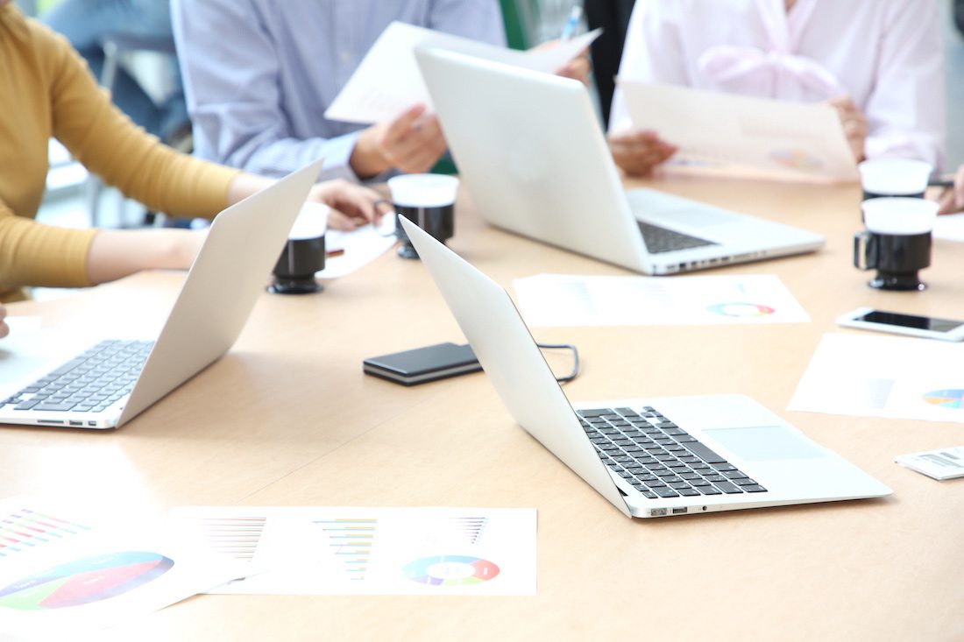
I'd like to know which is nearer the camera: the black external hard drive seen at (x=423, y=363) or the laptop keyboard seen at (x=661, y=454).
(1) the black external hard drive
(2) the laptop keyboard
2
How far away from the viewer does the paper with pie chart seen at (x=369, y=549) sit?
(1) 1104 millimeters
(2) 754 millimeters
1
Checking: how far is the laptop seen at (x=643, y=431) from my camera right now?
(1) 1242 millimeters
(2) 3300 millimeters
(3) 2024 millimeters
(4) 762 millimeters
1
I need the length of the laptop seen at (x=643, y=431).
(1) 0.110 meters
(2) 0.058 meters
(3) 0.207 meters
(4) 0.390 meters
4
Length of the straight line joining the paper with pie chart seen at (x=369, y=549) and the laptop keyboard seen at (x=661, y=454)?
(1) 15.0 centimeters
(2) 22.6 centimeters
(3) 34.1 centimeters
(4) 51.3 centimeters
2
